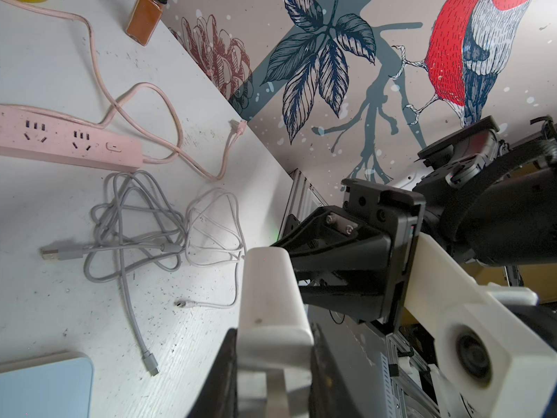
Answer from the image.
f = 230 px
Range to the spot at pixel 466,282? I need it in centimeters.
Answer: about 12.5 cm
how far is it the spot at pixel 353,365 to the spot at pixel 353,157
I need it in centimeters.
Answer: about 54.0 cm
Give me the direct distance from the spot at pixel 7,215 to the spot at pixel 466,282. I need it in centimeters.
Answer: about 38.9 cm
